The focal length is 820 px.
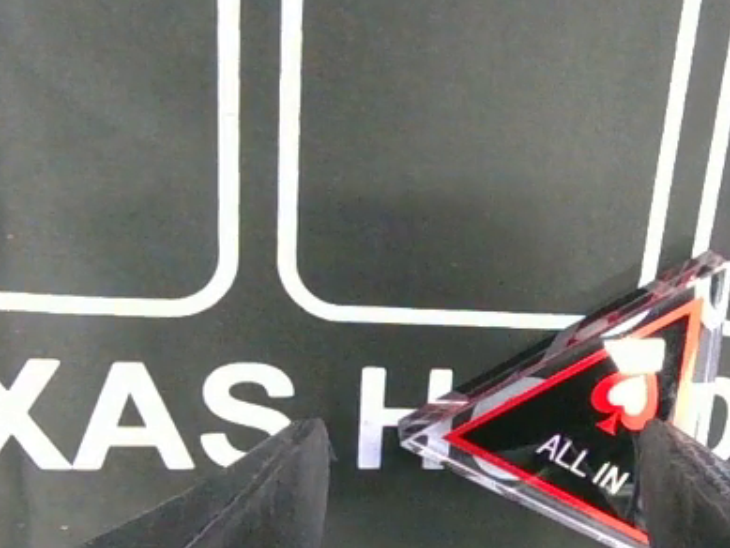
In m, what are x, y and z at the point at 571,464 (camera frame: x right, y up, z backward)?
(0.041, -0.038, -0.156)

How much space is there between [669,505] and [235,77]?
0.10 meters

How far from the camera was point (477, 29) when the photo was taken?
0.463 ft

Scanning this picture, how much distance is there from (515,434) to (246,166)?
70mm

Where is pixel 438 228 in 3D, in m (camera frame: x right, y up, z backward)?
(0.014, 0.008, -0.150)

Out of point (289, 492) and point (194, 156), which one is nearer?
point (289, 492)

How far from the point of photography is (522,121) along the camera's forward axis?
145 millimetres

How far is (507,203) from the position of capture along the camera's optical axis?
0.15 meters

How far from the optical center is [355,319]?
0.15m

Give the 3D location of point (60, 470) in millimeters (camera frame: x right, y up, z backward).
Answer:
(-56, -37, -160)

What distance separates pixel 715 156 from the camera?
14.8 cm

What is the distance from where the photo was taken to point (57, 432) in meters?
0.16

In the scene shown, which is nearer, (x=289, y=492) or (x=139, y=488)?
(x=289, y=492)

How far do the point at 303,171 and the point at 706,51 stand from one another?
0.07 meters

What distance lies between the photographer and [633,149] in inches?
5.80

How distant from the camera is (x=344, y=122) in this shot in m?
0.14

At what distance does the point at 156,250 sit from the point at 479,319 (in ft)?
0.19

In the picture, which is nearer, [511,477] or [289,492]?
[289,492]

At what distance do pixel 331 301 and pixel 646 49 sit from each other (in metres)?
0.07

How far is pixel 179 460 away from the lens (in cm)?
16.0
